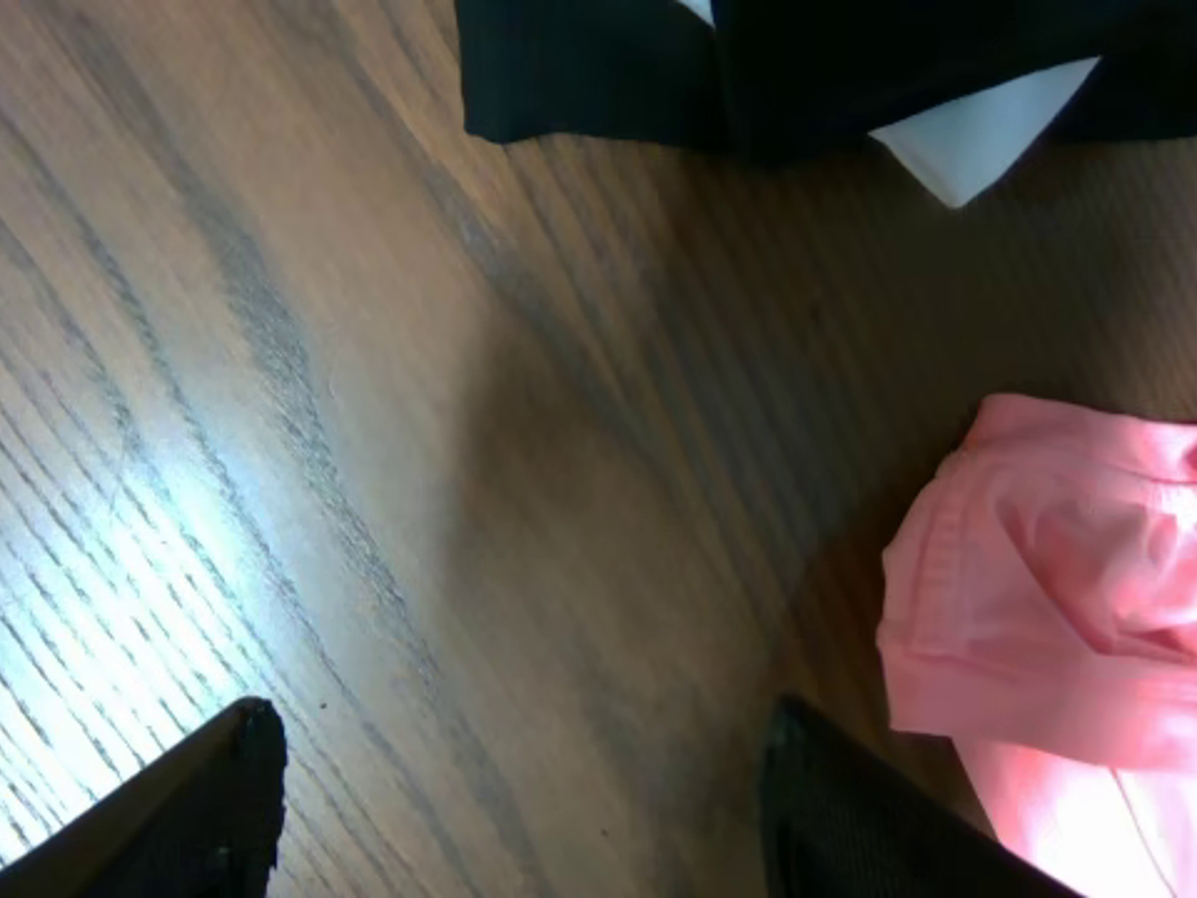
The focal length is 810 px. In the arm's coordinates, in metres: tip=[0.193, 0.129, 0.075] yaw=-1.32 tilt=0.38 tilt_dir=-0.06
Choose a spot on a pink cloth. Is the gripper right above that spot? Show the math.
Pink cloth: pixel (1088, 634)
Spot straight below the gripper: (453, 565)
Offset right in the picture ≈ 0.146 m
Offset up in the picture ≈ -0.016 m
Picture right, in the arm's axes = (cos(yaw), sin(yaw)) = (cos(-1.32), sin(-1.32)) = (0.248, -0.969)
Picture up, in the arm's axes = (-sin(yaw), cos(yaw)) = (0.969, 0.248)
Move = offset right × picture right + offset up × picture up = 0.146 × (0.248, -0.969) + (-0.016) × (0.969, 0.248) = (0.021, -0.145) m
Goal = tip + move = (0.193, 0.129) + (0.021, -0.145) = (0.214, -0.016) m
Length of the move = √(0.021² + (-0.145)²) = 0.147 m
Lined up (within 0.02 m)? 0.147 ≥ 0.02, so no
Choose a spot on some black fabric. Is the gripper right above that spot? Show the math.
Black fabric: pixel (774, 88)
Spot straight below the gripper: (453, 565)
Offset right in the picture ≈ 0.041 m
Offset up in the picture ≈ 0.083 m
Picture right, in the arm's axes = (cos(yaw), sin(yaw)) = (cos(-1.32), sin(-1.32)) = (0.248, -0.969)
Picture up, in the arm's axes = (-sin(yaw), cos(yaw)) = (0.969, 0.248)
Move = offset right × picture right + offset up × picture up = 0.041 × (0.248, -0.969) + 0.083 × (0.969, 0.248) = (0.091, -0.019) m
Goal = tip + move = (0.193, 0.129) + (0.091, -0.019) = (0.284, 0.110) m
Length of the move = √(0.091² + (-0.019)²) = 0.093 m
Lined up (within 0.02 m)? 0.093 ≥ 0.02, so no
